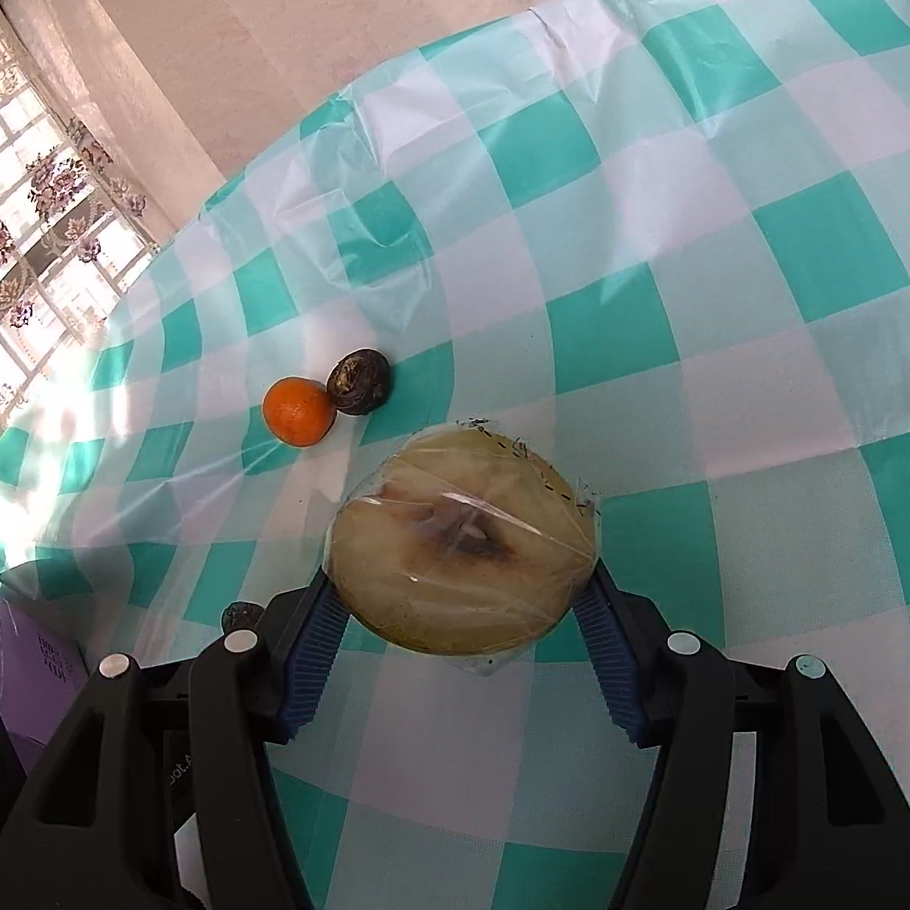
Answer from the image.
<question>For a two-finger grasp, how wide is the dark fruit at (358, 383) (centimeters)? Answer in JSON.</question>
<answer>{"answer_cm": 4.0}</answer>
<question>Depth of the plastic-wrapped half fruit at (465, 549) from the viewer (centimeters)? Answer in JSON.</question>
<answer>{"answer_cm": 10.1}</answer>
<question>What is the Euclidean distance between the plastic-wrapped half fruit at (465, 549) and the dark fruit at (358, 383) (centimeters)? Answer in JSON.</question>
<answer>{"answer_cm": 17.2}</answer>
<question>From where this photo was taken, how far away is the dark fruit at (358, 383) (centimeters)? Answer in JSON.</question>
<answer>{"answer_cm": 25.2}</answer>
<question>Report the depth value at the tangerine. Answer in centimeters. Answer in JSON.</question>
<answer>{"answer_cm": 25.1}</answer>
